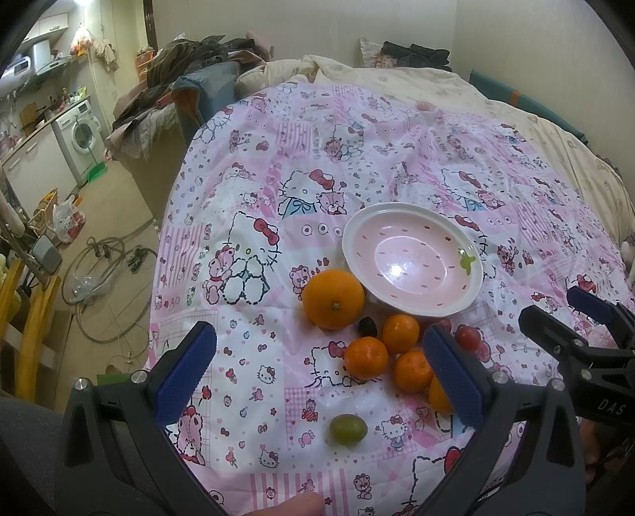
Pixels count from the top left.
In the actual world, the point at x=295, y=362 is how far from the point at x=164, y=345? Approximately 17.2 centimeters.
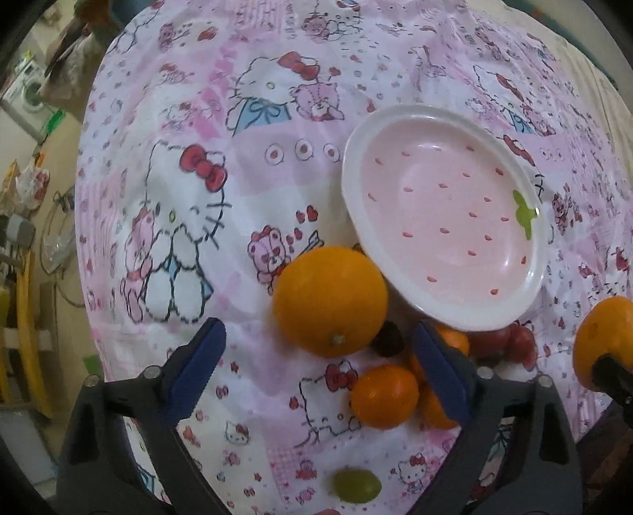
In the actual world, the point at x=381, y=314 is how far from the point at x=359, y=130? Approximately 13.6 centimeters.
